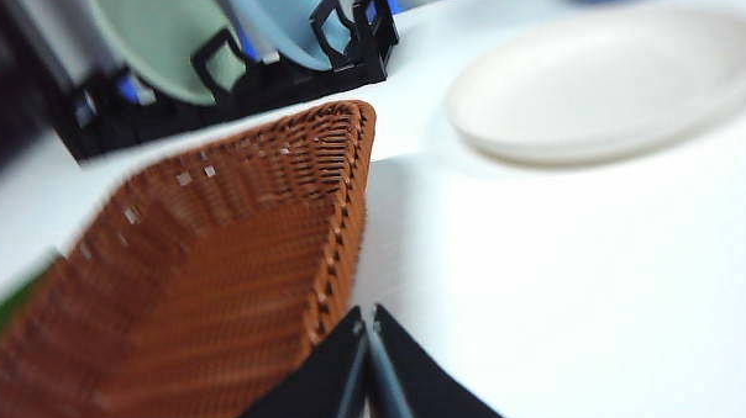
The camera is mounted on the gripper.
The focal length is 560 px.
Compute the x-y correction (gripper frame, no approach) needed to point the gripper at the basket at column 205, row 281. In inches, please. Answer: It's 4.2 in to the left and 4.0 in down in the gripper's frame.
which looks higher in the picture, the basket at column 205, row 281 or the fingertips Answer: The basket at column 205, row 281 is higher in the picture.
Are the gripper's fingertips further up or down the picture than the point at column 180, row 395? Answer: In the picture, the gripper's fingertips appear further up.
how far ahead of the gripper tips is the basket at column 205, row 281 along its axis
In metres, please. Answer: About 0.220 m, forward only.
